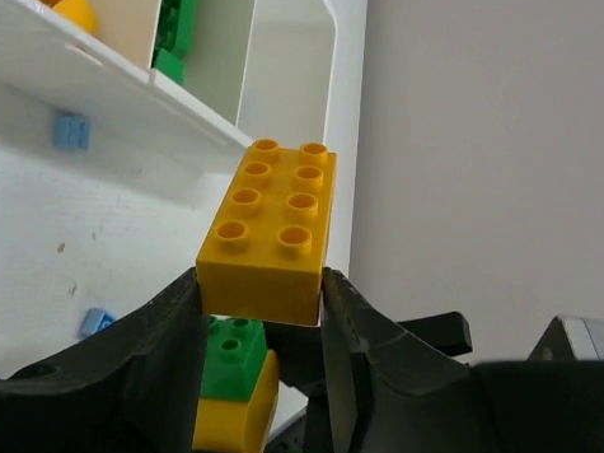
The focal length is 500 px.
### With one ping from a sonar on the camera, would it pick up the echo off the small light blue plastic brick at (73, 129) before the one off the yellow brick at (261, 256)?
No

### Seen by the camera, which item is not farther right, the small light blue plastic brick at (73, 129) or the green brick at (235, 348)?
The small light blue plastic brick

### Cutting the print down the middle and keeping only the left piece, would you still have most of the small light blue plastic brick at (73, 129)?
Yes

